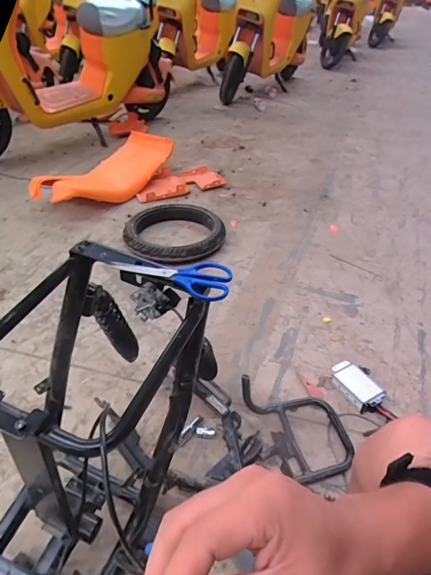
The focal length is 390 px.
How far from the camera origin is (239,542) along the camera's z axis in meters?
0.180

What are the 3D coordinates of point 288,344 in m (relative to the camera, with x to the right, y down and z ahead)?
(0.194, 0.151, 1.053)

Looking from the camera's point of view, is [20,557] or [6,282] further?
[6,282]

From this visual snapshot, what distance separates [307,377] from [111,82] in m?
1.936

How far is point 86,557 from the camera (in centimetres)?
66.0

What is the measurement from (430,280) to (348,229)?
0.369m

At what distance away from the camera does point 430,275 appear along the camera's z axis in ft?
4.324

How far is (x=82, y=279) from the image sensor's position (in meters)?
0.596

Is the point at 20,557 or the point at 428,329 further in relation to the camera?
the point at 428,329

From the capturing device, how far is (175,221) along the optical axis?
155.2 centimetres

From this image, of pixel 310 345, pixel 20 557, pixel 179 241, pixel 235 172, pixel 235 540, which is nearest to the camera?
pixel 235 540

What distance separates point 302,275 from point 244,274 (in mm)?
188

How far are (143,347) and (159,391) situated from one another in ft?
0.532

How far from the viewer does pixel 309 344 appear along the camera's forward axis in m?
1.049

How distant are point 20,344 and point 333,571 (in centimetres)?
103.0

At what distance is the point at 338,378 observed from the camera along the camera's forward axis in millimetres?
928

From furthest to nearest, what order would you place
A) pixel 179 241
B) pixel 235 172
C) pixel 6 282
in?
pixel 235 172 → pixel 179 241 → pixel 6 282

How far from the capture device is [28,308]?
1.663ft

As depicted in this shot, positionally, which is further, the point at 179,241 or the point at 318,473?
the point at 179,241

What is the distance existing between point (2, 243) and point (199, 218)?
2.348 feet

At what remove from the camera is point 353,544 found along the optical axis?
203 millimetres

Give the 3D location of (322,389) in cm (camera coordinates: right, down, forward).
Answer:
(25.1, 23.9, 92.7)

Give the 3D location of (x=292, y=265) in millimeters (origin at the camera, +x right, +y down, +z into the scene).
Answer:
(260, -73, 1328)
